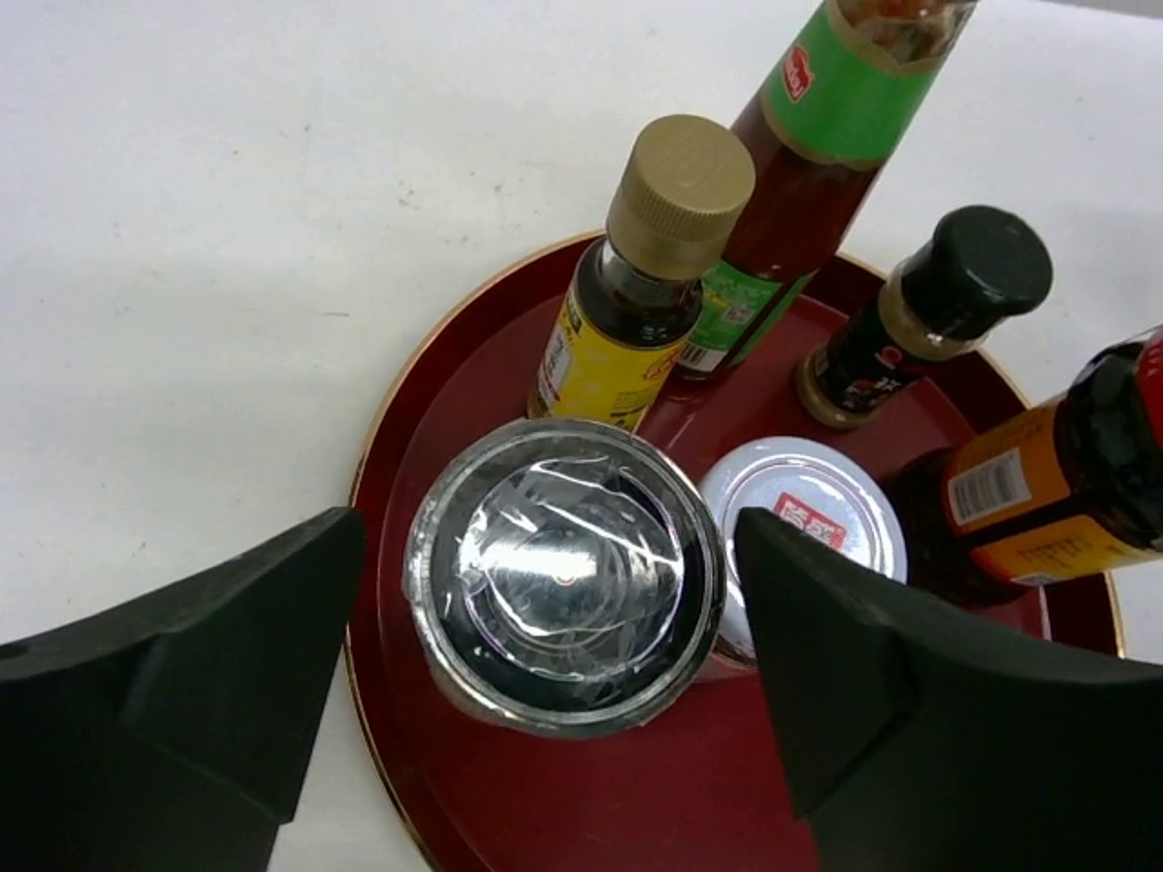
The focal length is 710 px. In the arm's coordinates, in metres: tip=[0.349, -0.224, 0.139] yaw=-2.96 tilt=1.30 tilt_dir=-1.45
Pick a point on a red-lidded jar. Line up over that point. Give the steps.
Red-lidded jar: pixel (1051, 498)
Going straight down, the gripper lands at: (545, 524)
Offset right in the picture: about 0.164 m
Offset up in the picture: about 0.027 m
Picture right, in the arm's axes = (cos(yaw), sin(yaw)) = (cos(-2.96), sin(-2.96)) = (-0.984, -0.181)
Picture up, in the arm's axes = (-sin(yaw), cos(yaw)) = (0.181, -0.984)
Move = offset right * picture right + offset up * picture up = 0.164 * (-0.984, -0.181) + 0.027 * (0.181, -0.984) = (-0.156, -0.056) m
Goal = tip + move = (0.349, -0.224) + (-0.156, -0.056) = (0.193, -0.280) m
Length of the move = sqrt((-0.156)^2 + (-0.056)^2) = 0.166 m
Lined up before the move (within 0.02 m)? 0.166 >= 0.02, so no
